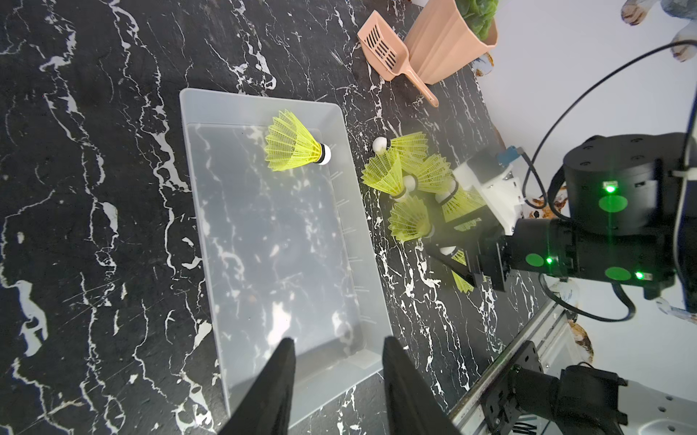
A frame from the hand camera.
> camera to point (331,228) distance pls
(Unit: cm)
32.2 cm
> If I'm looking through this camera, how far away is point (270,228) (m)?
0.282 m
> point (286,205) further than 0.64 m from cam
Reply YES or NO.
NO
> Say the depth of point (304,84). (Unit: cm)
35.0 cm
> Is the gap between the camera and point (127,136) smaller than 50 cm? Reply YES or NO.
YES
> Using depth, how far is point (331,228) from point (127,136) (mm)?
229 mm
